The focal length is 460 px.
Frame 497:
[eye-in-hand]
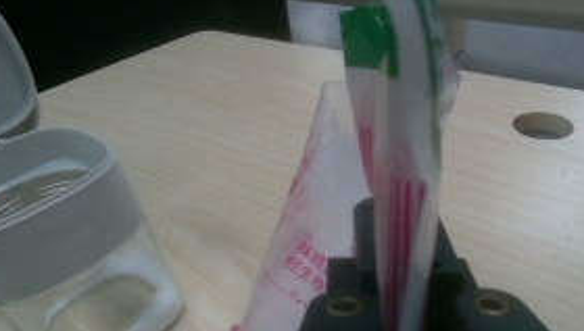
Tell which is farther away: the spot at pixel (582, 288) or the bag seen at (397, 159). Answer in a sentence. The spot at pixel (582, 288) is the more distant one.
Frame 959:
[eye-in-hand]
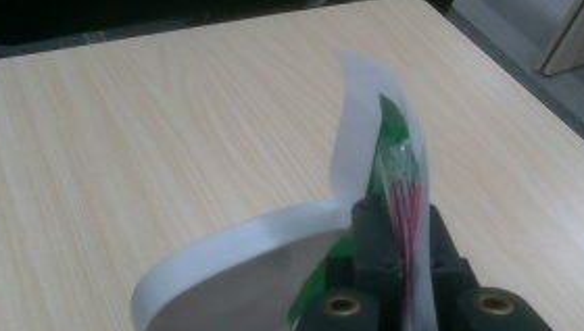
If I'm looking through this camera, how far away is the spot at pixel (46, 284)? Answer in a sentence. Its depth is about 292 millimeters.
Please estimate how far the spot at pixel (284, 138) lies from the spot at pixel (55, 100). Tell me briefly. Just about 186 millimeters.
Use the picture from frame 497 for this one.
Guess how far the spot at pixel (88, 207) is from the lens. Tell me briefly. About 198 millimeters.
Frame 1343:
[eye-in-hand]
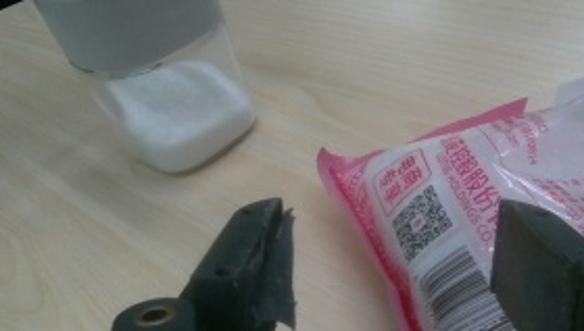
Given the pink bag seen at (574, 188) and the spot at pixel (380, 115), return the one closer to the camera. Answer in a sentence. The nearer one is the pink bag seen at (574, 188).
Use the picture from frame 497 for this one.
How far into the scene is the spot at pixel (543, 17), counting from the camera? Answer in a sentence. It's about 1425 millimeters away.
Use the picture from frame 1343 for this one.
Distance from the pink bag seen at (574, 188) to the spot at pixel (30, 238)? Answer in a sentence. It comes to 262 millimeters.
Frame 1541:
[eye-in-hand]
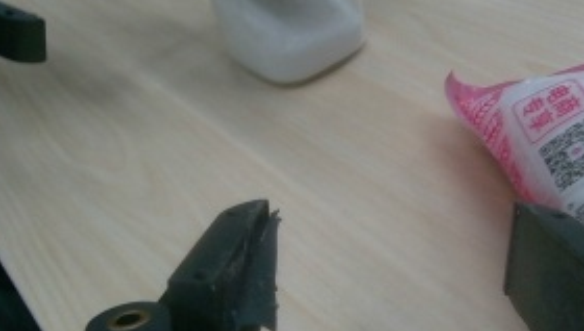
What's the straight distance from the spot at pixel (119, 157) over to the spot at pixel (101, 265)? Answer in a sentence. My estimate is 68 millimeters.
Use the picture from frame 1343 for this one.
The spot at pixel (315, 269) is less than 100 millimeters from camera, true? no
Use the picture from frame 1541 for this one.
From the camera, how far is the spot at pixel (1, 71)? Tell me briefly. Close to 334 millimeters.
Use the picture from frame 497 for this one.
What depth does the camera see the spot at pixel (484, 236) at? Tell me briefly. Looks like 271 millimeters.
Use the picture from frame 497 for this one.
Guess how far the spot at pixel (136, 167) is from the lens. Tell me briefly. 414 millimeters, roughly.
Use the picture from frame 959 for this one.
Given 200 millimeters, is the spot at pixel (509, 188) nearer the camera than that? no
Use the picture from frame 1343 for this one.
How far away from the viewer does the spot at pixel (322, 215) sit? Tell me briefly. Maybe 223 millimeters.
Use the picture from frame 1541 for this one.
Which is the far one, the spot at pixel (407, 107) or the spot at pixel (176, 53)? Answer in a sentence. My answer is the spot at pixel (176, 53).
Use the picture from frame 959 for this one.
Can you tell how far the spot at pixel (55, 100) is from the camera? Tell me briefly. Maybe 395 millimeters.
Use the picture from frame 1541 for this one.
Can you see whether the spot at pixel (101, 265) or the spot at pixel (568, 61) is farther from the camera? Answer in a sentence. It's the spot at pixel (568, 61).
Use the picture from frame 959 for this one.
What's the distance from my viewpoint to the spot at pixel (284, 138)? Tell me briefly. Around 393 millimeters.
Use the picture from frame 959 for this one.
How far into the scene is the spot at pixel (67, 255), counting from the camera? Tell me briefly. Roughly 306 millimeters from the viewpoint.
